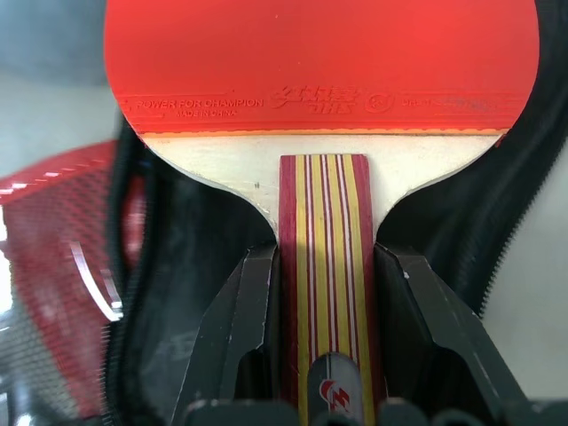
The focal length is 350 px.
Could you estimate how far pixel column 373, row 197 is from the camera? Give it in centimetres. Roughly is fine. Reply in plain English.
Relative to the camera, pixel column 373, row 197 sits at a depth of 10cm.

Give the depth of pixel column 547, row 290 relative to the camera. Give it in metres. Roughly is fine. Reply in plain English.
The distance from the camera to pixel column 547, row 290 is 0.11m.

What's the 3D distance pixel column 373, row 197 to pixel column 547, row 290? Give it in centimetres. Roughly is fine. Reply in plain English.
The estimated distance from pixel column 547, row 290 to pixel column 373, row 197 is 7cm.

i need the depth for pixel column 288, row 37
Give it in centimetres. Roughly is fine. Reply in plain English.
Pixel column 288, row 37 sits 11cm from the camera.

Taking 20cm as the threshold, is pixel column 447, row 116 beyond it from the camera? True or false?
False

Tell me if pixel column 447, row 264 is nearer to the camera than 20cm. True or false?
True

